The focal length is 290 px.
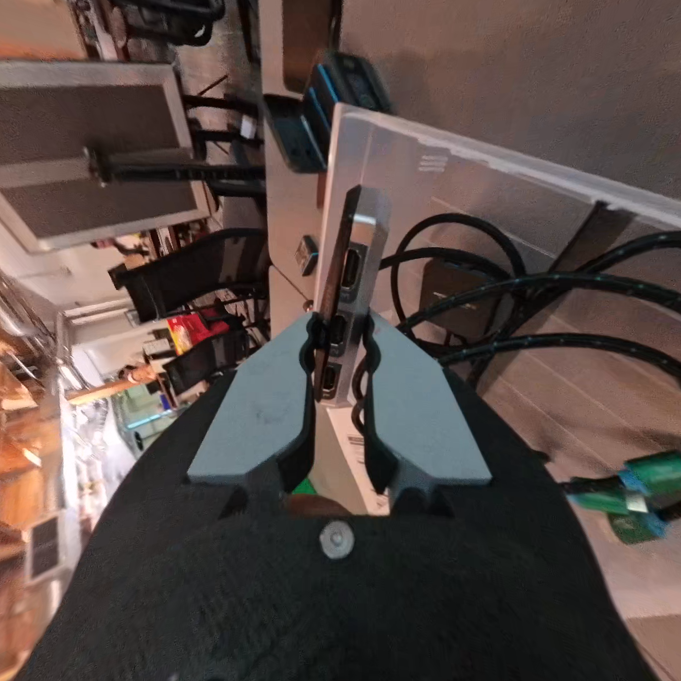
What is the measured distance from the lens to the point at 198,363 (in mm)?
2274

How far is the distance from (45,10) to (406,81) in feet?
15.875

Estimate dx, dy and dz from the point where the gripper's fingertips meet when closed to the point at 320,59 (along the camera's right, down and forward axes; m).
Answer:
(-0.016, -0.216, 0.081)

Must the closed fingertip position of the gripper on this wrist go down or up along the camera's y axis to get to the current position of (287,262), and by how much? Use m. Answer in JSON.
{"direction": "up", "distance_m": 0.126}

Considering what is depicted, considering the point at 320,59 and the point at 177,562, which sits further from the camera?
the point at 320,59

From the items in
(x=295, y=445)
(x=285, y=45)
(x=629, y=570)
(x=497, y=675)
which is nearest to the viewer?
(x=497, y=675)

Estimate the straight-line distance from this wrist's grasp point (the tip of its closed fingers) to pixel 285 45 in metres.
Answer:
0.387

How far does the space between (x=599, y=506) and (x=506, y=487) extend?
0.669ft

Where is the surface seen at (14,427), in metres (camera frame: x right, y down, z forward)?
(-5.186, 1.380, 4.548)

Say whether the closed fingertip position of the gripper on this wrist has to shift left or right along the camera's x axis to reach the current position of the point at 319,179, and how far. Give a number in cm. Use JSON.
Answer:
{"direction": "left", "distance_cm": 2.7}

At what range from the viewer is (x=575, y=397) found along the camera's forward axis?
8.03 inches

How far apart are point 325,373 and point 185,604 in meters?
0.094

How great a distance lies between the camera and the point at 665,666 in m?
0.213

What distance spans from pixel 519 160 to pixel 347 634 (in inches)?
5.63

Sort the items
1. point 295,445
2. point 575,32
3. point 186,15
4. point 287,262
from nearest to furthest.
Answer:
point 295,445 < point 575,32 < point 287,262 < point 186,15

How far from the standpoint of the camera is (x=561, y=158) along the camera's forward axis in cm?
17.2

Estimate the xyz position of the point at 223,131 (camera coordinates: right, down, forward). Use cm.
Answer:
(-83.3, -149.3, 204.3)

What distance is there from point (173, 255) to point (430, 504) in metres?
1.148

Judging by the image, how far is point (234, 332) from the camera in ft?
7.579

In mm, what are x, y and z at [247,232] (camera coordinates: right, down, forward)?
(-359, -418, 1107)

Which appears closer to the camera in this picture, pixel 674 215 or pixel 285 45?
pixel 674 215

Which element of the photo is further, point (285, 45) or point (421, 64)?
point (285, 45)

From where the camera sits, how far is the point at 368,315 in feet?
0.410

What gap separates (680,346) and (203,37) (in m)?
1.891

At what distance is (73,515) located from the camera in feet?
11.961

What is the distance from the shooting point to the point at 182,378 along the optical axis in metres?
2.208

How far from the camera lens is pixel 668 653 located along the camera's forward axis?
0.208m
